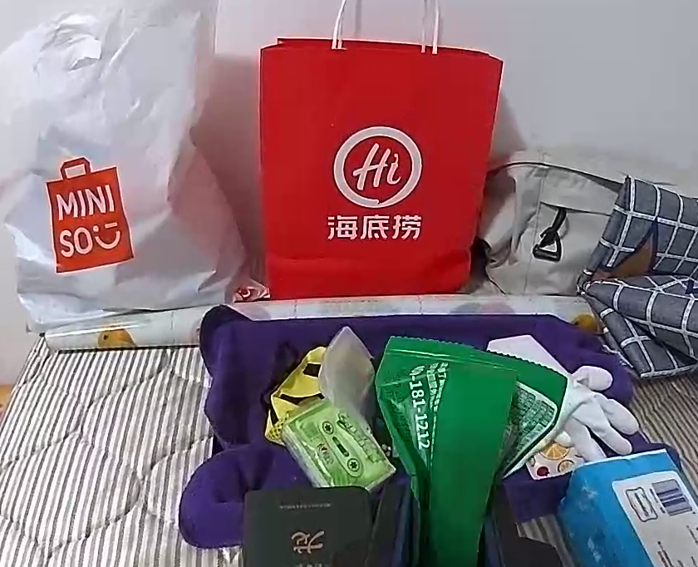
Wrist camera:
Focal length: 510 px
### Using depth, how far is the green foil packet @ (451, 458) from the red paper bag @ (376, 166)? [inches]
16.2 in

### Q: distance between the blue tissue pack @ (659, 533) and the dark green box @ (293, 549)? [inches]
9.2 in

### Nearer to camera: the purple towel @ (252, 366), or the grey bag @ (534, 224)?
the purple towel

